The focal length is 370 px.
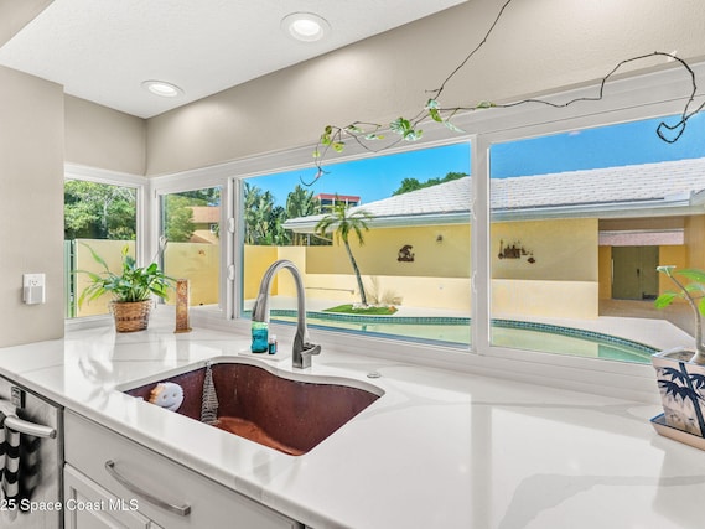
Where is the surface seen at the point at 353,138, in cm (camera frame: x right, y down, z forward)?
(1, -54, 159)

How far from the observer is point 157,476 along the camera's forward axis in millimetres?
892

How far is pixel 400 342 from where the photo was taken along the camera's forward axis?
4.90 ft

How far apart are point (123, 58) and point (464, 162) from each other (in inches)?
61.2

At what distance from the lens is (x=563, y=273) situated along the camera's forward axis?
1.23 meters

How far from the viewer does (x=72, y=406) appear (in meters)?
1.11

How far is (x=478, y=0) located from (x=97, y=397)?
1.74 metres

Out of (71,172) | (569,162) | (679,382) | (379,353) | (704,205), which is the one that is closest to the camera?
(679,382)

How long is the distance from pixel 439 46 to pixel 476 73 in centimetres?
18

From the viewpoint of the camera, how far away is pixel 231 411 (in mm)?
1557

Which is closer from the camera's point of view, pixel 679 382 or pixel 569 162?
pixel 679 382

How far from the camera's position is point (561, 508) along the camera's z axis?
61cm

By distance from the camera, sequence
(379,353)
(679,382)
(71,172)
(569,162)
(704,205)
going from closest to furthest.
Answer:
(679,382) → (704,205) → (569,162) → (379,353) → (71,172)

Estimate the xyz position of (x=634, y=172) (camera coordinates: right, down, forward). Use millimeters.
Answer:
(877, -284, 1110)

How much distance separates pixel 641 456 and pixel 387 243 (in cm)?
111

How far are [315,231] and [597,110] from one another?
4.02 feet

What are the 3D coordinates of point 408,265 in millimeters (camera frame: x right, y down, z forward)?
(244, 6, 1582)

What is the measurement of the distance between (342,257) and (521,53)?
1.06 metres

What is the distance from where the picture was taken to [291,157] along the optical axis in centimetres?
180

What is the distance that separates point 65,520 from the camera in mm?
1165

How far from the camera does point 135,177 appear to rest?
2.39m

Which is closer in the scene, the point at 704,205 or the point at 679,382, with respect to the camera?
the point at 679,382

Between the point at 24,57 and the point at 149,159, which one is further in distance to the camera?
the point at 149,159
